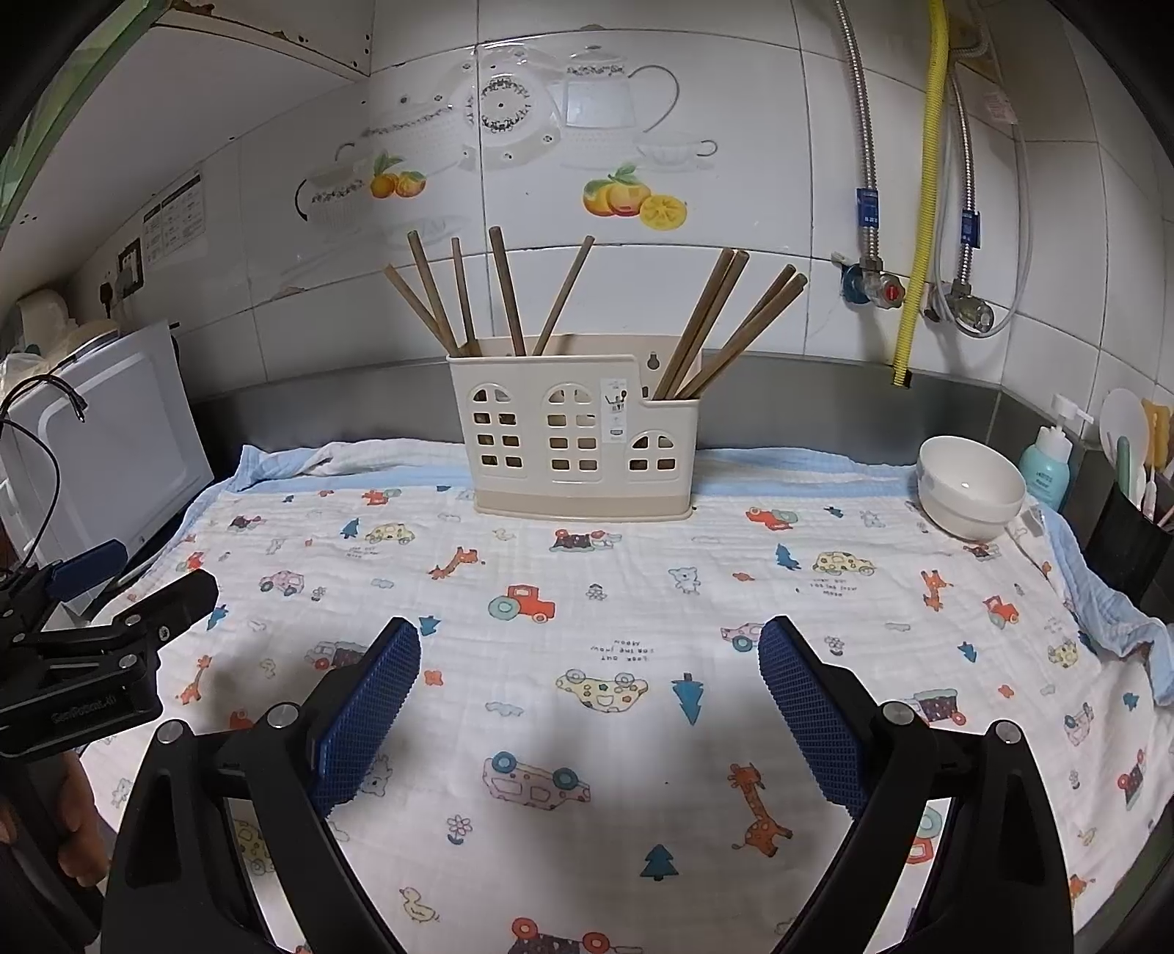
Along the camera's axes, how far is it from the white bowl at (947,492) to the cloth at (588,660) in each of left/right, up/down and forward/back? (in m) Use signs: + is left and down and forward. 0.317, 0.103, -0.047
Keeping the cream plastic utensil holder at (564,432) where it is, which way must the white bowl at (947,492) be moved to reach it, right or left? left
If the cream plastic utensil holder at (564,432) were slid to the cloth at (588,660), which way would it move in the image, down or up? down
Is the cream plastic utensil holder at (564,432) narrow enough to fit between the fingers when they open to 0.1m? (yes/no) No.
